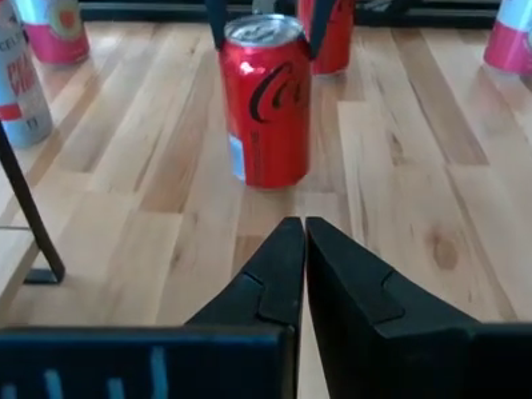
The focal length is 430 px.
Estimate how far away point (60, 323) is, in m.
0.272
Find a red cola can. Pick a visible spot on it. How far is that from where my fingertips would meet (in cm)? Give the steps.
Where the fingertips would meet: at (305, 238), depth ≈ 11.0 cm
Red cola can: at (266, 106), depth ≈ 29.1 cm
Ahead = object depth - fingertip depth = 29.1 - 11.0 = 18.1 cm
Right of the fingertips ≈ -1.0 cm
Down from the fingertips ≈ -5.7 cm
Total distance = √(ahead² + right² + down²) = √(18.1² + (-1.0)² + (-5.7)²) = 19.0 cm
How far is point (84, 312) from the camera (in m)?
0.278
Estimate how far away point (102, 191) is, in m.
0.364
